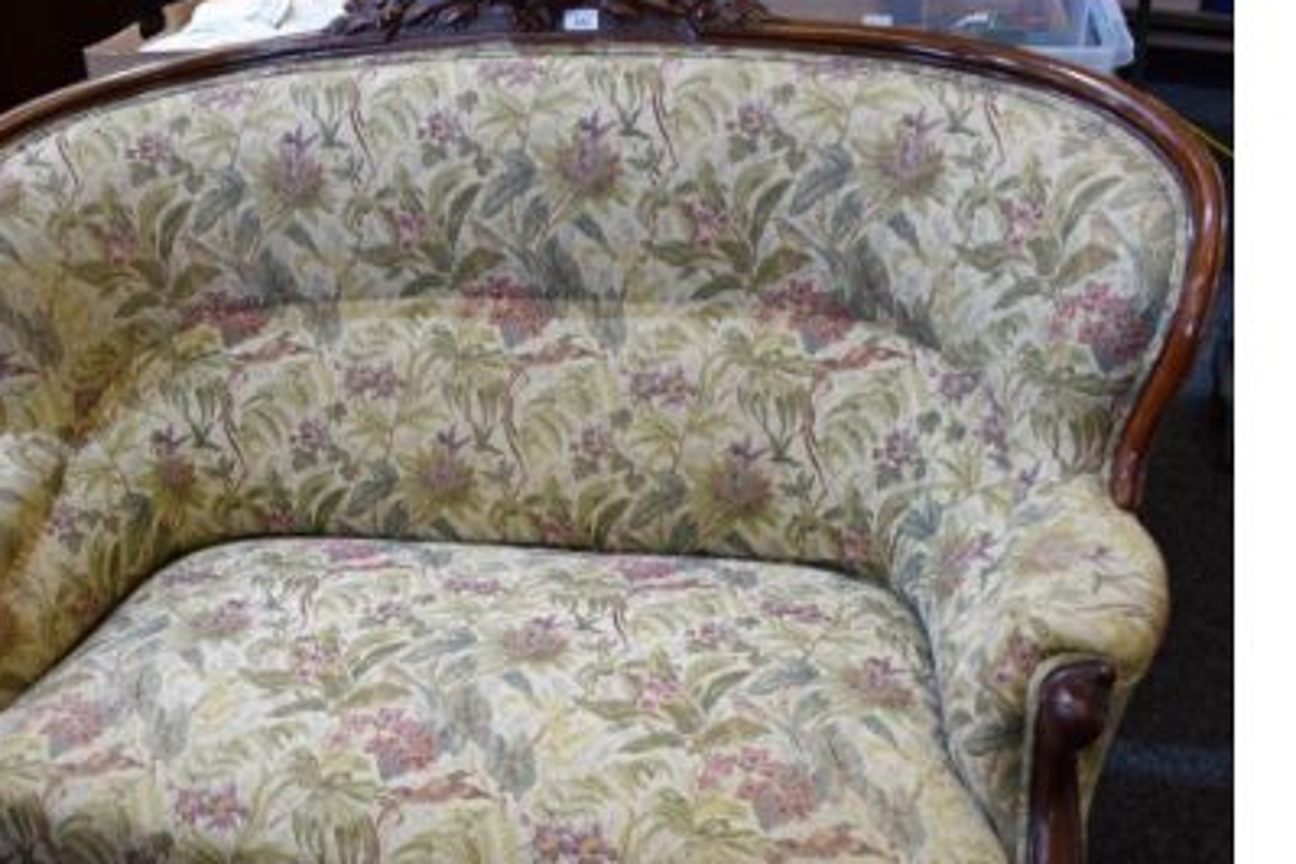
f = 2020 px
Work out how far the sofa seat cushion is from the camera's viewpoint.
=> That's 1.96m.
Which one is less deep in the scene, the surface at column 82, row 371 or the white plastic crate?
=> The surface at column 82, row 371 is closer to the camera.
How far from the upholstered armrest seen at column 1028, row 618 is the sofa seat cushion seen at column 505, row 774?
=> About 0.52m, straight-line.
